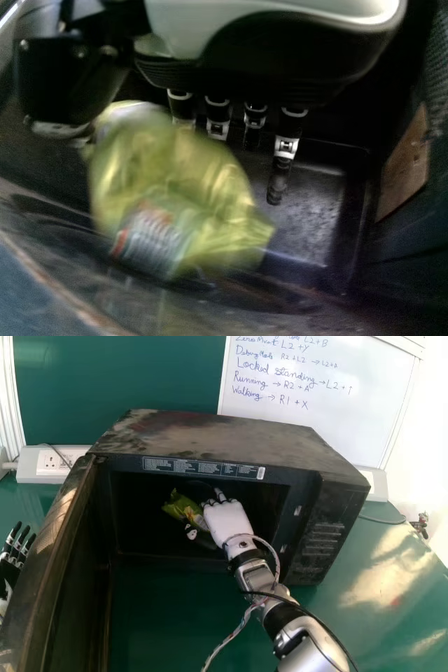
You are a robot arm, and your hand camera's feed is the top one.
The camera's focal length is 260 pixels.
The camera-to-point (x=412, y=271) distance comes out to 10.1 centimetres.
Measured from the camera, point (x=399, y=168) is 16.5 centimetres away.
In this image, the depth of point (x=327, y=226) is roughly 28.7 centimetres.
